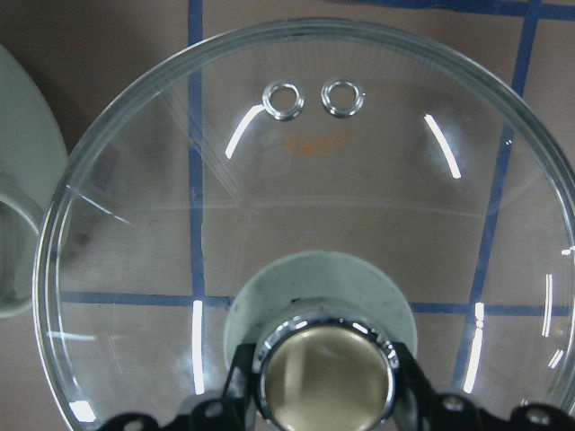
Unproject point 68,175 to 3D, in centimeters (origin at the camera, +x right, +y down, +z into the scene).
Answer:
(-9.9, -1.6, 18.3)

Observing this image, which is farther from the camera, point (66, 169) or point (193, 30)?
point (193, 30)

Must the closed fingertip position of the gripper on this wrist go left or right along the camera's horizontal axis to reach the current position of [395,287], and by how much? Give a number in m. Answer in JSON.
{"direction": "right", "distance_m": 0.026}

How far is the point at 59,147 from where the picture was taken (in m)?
0.28

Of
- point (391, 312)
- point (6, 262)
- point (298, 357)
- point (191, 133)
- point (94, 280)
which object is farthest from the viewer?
point (94, 280)

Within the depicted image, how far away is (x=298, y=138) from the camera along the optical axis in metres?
0.30

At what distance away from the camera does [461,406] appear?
0.354ft

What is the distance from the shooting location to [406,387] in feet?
0.42

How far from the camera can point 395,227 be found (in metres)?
0.34

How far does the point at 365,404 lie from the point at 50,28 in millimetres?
305

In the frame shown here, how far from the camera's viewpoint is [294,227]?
331mm

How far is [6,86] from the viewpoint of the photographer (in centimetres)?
25.6

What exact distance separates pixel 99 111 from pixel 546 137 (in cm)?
28.2

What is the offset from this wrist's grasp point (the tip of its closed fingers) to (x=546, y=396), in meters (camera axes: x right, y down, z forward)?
(0.108, 0.026, 0.034)

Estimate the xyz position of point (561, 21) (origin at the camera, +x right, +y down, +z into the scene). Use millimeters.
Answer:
(192, -136, 294)

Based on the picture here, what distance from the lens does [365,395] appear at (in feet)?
0.42

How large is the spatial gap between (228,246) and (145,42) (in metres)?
0.16

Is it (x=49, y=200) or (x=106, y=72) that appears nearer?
(x=49, y=200)

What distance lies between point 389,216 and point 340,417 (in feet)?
0.73

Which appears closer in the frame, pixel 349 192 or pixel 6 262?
pixel 6 262

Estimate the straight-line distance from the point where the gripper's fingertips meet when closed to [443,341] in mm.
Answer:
249

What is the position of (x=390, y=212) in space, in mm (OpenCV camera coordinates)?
(77, 0, 330)

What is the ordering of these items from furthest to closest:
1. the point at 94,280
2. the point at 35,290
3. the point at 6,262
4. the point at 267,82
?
the point at 94,280
the point at 267,82
the point at 6,262
the point at 35,290

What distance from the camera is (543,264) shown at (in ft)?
1.09

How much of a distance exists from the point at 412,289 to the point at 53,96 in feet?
1.04

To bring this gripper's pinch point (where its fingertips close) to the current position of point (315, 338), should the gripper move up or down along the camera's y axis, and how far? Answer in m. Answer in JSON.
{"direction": "up", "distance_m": 0.021}

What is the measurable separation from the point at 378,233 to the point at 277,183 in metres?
0.09
